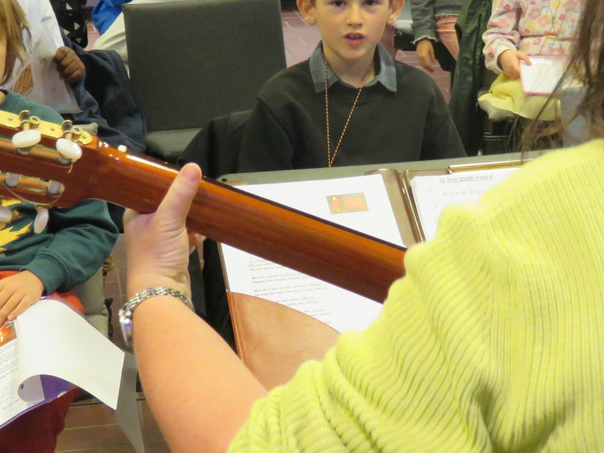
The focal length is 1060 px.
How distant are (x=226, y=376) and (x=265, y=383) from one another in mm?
475

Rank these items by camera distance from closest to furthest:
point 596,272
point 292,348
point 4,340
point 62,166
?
point 596,272 < point 62,166 < point 292,348 < point 4,340

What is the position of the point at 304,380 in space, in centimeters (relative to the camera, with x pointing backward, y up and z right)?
(-78, -11, 0)

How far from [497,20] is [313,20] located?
1.17m

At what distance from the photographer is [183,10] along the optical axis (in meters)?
3.33

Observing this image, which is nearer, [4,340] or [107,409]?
[4,340]

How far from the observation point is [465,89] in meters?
3.76

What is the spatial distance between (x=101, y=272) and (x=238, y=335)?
1359 mm

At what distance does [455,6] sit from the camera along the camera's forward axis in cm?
440

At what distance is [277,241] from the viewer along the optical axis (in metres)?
1.22

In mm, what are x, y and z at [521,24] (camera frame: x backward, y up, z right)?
(-3469, 669, 728)

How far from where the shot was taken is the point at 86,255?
6.61 ft

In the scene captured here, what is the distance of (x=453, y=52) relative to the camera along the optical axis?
14.0 feet

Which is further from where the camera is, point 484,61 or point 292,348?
point 484,61

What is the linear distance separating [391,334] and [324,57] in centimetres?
172

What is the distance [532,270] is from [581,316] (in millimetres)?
40

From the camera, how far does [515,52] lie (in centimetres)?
334

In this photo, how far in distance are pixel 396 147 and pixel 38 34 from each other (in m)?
1.15

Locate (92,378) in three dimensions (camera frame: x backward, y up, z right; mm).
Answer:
(-1561, -221, -307)

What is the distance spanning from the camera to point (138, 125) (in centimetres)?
329

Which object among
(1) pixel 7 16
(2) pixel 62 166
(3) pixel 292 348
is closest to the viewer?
(2) pixel 62 166

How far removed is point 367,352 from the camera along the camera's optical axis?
0.73m

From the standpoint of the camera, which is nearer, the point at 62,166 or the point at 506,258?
the point at 506,258
